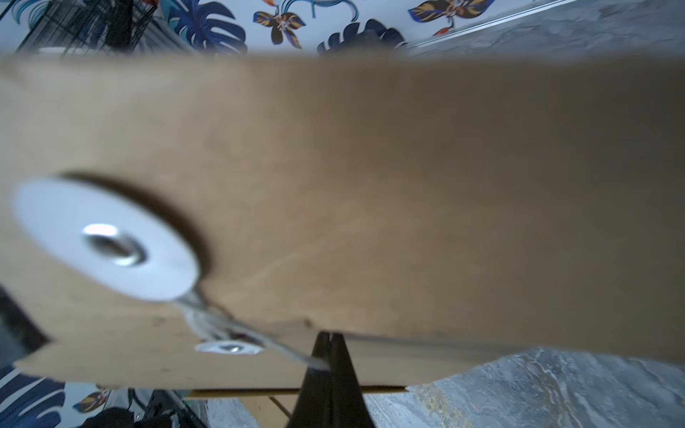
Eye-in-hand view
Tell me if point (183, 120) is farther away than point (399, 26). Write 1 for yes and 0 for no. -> 0
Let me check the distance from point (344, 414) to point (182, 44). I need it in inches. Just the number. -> 35.2
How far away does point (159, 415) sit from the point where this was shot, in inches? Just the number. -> 18.5
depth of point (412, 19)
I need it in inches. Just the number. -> 18.3
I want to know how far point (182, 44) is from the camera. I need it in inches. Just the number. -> 26.7
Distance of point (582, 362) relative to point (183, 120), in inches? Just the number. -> 13.9
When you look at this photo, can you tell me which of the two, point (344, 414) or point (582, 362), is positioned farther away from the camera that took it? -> point (582, 362)
